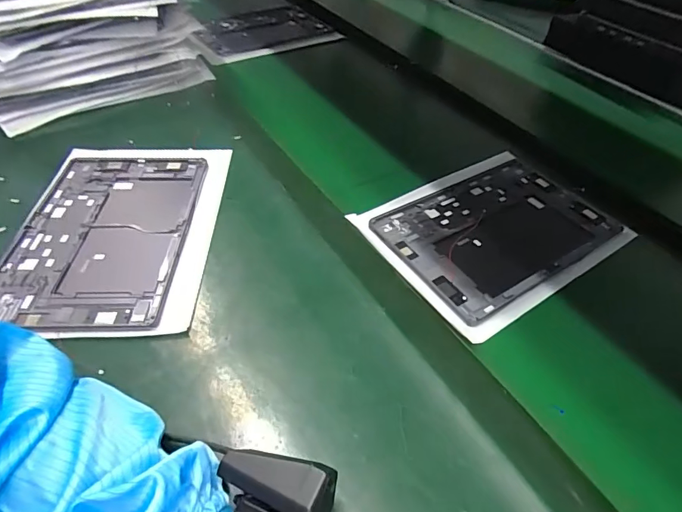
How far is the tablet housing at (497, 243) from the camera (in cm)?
49.1
